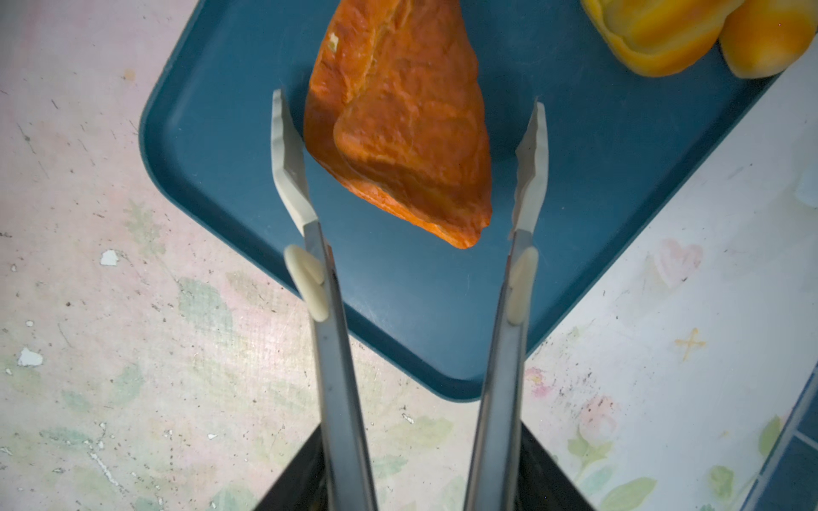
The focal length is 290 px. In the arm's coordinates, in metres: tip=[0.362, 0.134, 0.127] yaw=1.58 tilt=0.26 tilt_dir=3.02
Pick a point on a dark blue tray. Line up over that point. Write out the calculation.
Dark blue tray: at (222, 154)
Spot straight below the gripper: (407, 310)
Error right in the image ~ -0.111 m
Error up in the image ~ 0.095 m
Image right, in the arm's axes = (cos(yaw), sin(yaw)) = (cos(1.58), sin(1.58)) = (-0.009, 1.000)
Image up, in the arm's axes = (-sin(yaw), cos(yaw)) = (-1.000, -0.009)
Move = error right * image right + error up * image up = -0.111 * (-0.009, 1.000) + 0.095 * (-1.000, -0.009) = (-0.094, -0.112) m
New position = tip + move = (0.362, 0.134) + (-0.094, -0.112) = (0.268, 0.022) m
Length of the move = sqrt((-0.094)**2 + (-0.112)**2) = 0.146 m
Lined up before moving (within 0.02 m)? 0.146 >= 0.02, so no
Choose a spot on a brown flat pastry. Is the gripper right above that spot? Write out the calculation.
Brown flat pastry: at (403, 123)
Spot straight below the gripper: (407, 310)
Error right in the image ~ -0.002 m
Error up in the image ~ 0.100 m
Image right, in the arm's axes = (cos(yaw), sin(yaw)) = (cos(1.58), sin(1.58)) = (-0.009, 1.000)
Image up, in the arm's axes = (-sin(yaw), cos(yaw)) = (-1.000, -0.009)
Move = error right * image right + error up * image up = -0.002 * (-0.009, 1.000) + 0.100 * (-1.000, -0.009) = (-0.100, -0.003) m
New position = tip + move = (0.362, 0.134) + (-0.100, -0.003) = (0.262, 0.131) m
Length of the move = sqrt((-0.100)**2 + (-0.003)**2) = 0.100 m
Lined up (within 0.02 m)? 0.100 >= 0.02, so no
